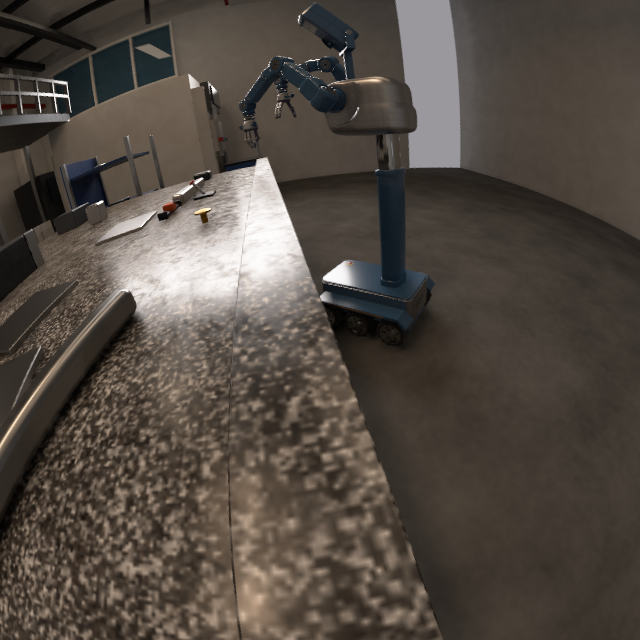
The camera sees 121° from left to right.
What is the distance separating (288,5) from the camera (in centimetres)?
413.2

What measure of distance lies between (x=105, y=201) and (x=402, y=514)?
12.956 feet

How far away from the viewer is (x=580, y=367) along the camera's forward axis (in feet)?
4.06

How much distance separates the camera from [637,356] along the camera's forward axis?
3.839 ft

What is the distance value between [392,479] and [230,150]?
711.2cm

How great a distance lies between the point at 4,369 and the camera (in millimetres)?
330

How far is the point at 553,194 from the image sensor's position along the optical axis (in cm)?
443.3

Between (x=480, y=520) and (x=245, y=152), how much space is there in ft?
24.14

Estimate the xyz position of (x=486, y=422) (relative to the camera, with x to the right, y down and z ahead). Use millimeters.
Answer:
(719, 443, 1120)

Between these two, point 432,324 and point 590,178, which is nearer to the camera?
point 432,324

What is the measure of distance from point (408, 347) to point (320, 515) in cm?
152.2

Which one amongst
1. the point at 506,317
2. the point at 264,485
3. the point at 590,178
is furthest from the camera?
the point at 590,178

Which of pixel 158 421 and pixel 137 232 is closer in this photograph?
pixel 158 421

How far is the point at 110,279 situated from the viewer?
61.0 cm

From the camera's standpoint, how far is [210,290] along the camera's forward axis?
0.48m

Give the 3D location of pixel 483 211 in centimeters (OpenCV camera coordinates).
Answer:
(225.5, -149.6, 357.1)

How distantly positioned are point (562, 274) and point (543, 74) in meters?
5.06

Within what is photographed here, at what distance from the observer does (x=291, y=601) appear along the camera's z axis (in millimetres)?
96

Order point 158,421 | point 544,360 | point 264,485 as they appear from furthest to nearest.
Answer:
point 544,360 > point 158,421 > point 264,485

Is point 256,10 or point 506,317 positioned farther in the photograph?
point 256,10

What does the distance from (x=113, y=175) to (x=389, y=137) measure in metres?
5.35

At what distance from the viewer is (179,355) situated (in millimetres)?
349

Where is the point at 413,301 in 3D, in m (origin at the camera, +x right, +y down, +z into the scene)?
(0.480, -0.095, 1.503)
